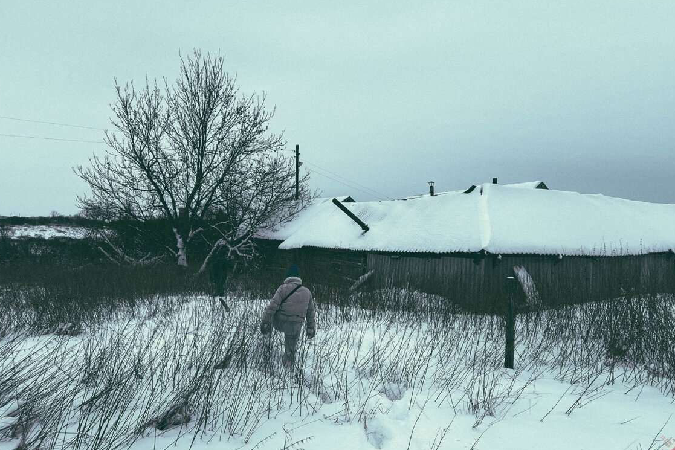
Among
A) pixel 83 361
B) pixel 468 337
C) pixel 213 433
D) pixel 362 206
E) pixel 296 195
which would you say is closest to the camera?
pixel 213 433

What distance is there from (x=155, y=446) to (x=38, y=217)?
4024 cm

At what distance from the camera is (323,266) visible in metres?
16.4

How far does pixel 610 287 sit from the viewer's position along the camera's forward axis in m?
8.07

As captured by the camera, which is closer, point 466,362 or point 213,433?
point 213,433

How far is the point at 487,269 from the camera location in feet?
36.6

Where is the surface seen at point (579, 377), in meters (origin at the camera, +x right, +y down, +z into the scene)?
(3.26, 2.06, 4.81)

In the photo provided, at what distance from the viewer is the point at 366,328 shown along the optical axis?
22.2 feet

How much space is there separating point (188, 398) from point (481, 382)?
3376 mm

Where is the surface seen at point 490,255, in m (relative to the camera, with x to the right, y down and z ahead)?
(4.63, 0.92, 10.81)

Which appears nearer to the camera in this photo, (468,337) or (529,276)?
(468,337)

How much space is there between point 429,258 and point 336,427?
378 inches

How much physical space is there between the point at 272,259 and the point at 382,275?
9.15 meters

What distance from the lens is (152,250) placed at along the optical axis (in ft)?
61.4

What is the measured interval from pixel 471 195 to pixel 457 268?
339 centimetres

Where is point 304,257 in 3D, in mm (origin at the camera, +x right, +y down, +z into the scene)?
(-1589, 1592, 17546)

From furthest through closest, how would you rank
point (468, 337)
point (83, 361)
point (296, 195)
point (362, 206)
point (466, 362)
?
1. point (296, 195)
2. point (362, 206)
3. point (468, 337)
4. point (466, 362)
5. point (83, 361)

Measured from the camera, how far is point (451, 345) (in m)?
5.33

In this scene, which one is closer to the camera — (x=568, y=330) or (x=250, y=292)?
(x=568, y=330)

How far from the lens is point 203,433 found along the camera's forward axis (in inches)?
126

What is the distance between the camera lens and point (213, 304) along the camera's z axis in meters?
8.00

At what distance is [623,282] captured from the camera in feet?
31.0

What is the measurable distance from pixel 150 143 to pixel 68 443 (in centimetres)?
1711
